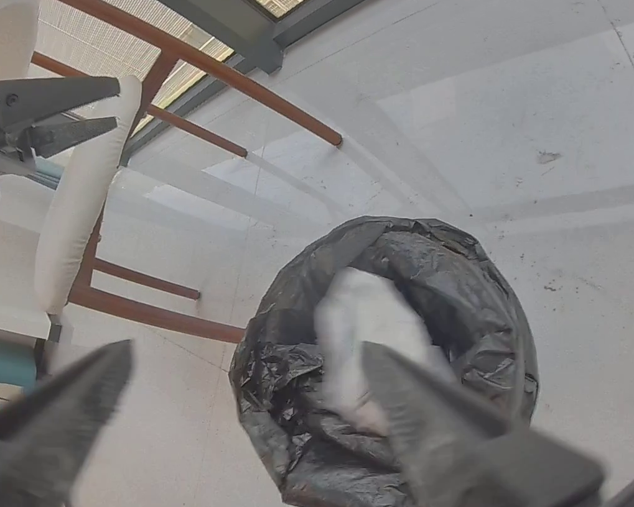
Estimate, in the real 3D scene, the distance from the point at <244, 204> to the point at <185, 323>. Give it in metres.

The distance from the point at <244, 204> to the point at <185, 323> is 0.471m.

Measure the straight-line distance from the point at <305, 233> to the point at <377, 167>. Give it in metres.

In the real scene, the point at <305, 233> and the point at <377, 167> are separated by 0.199m, point to point.

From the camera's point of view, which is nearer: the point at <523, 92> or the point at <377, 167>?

Looking at the point at <523, 92> and the point at <377, 167>, the camera sits closer to the point at <523, 92>.

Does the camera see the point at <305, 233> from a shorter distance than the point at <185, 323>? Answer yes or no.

no

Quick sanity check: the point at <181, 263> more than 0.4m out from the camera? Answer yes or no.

yes

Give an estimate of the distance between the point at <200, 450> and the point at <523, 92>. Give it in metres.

The distance of the point at <200, 450> from the point at <523, 92> is about 1.008m.

